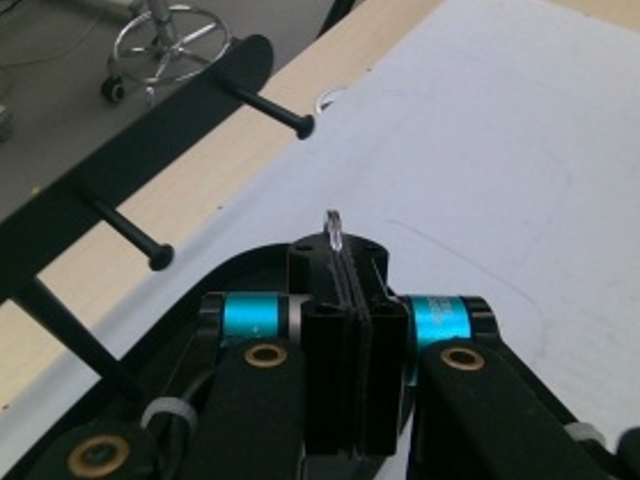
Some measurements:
The depth of the black rack seen at (17, 246) is 14.9 centimeters.
A string stretched from the black rack seen at (17, 246) to the surface at (563, 10) would measure 55.2 centimeters.
With the surface at (414, 324) set to zero depth, the surface at (411, 285) sits at 26.3 centimeters.
Of the surface at (563, 10) and the surface at (95, 102), the more remote from the camera is the surface at (95, 102).
Looking through the camera, the surface at (21, 428) is about 29.4 centimeters away.
